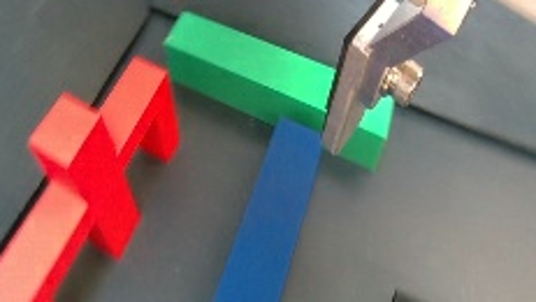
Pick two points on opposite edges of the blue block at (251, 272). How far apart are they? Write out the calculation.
Actual size ≈ 3.6 cm
Edge pixels: (229, 265), (284, 283)
Apparent size = √((284 − 229)² + (283 − 265)²) = 58 px
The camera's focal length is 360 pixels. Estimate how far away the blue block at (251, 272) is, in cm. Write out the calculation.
Distance = focal length × actual size ÷ apparent size = 360 × 3.6 ÷ 58 = 22.3 cm
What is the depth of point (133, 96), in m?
0.26
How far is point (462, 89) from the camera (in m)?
0.31
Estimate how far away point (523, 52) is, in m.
0.29
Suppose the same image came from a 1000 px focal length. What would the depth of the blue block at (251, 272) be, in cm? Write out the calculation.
Distance = focal length × actual size ÷ apparent size = 1000 × 3.6 ÷ 58 = 62.1 cm
